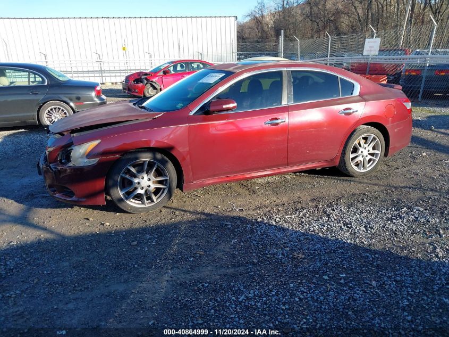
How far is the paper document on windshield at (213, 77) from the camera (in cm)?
453.5
